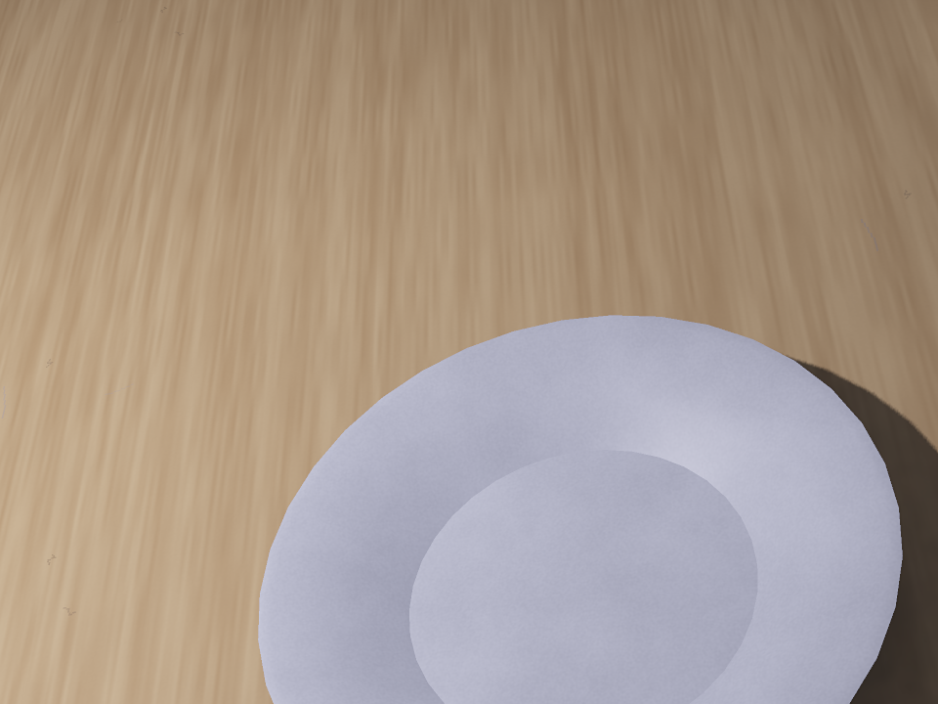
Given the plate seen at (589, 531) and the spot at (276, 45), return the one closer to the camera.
The plate seen at (589, 531)

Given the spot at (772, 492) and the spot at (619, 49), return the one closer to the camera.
The spot at (772, 492)

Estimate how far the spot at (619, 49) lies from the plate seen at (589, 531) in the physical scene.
192 millimeters

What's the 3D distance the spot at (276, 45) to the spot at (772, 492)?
276 millimeters

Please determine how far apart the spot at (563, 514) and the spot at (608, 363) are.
42 millimeters

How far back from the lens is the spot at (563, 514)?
399 millimeters

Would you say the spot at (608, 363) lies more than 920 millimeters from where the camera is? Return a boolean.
False

